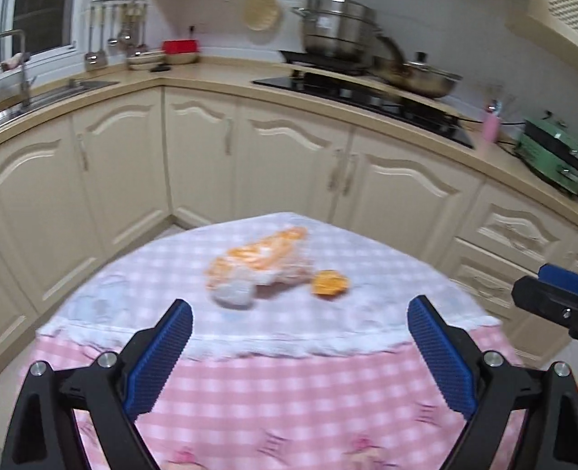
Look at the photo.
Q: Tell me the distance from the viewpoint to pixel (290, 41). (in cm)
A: 116.7
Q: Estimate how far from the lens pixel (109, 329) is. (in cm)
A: 23.0
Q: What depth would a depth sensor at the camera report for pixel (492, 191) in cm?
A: 63.1
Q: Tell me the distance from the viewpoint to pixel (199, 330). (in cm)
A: 25.5
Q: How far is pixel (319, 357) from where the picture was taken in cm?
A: 25.0
